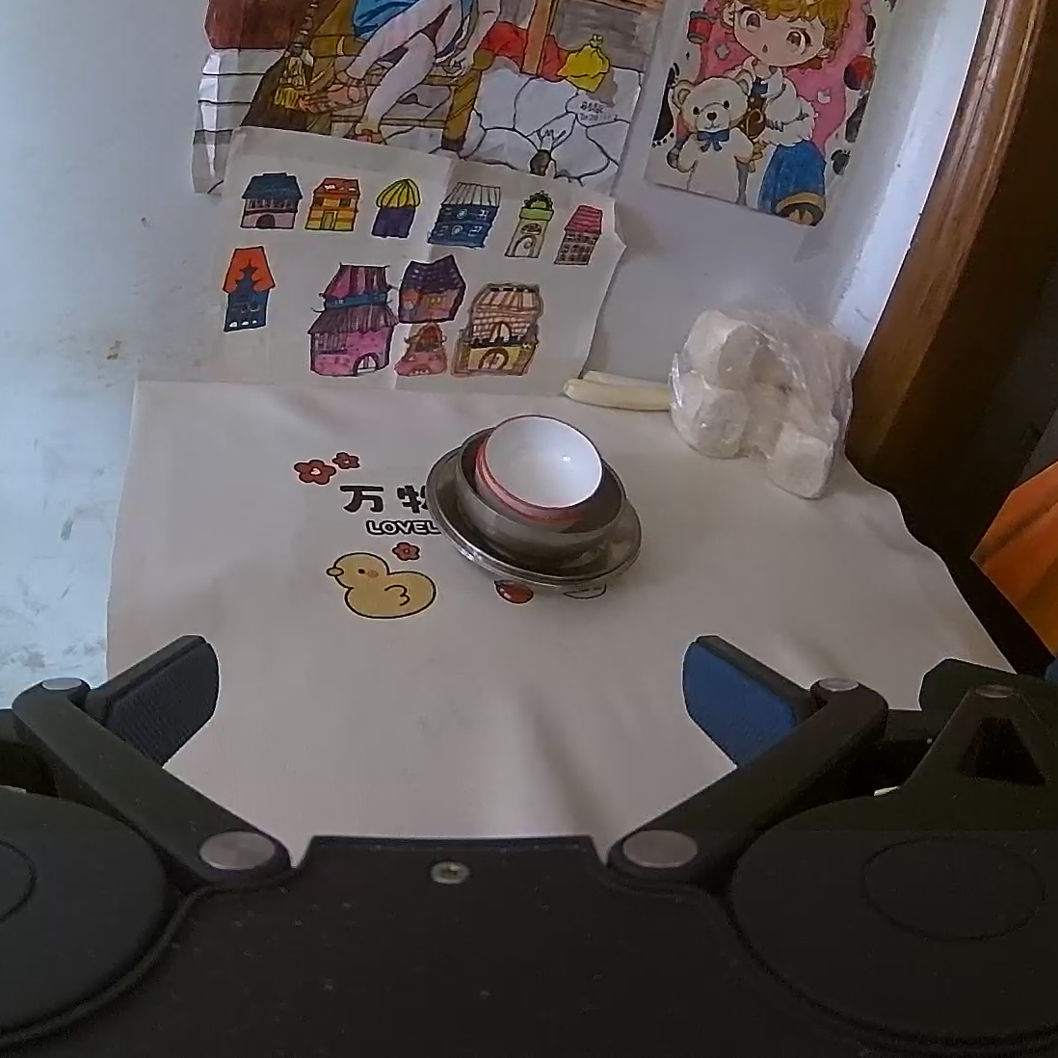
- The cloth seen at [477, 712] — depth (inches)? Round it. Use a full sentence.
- Measured from the camera, the cloth seen at [477, 712] is 16 inches away.
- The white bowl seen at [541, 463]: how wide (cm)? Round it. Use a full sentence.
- The white bowl seen at [541, 463] has a width of 9 centimetres.
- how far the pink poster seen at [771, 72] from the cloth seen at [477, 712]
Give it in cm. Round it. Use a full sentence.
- The segment joining the pink poster seen at [771, 72] and the cloth seen at [477, 712] has a length of 63 centimetres.
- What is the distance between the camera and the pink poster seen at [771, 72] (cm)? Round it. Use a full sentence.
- From the lens, the pink poster seen at [771, 72] is about 57 centimetres away.
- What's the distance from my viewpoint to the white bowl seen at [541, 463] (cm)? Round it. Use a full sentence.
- The white bowl seen at [541, 463] lies at roughly 51 centimetres from the camera.
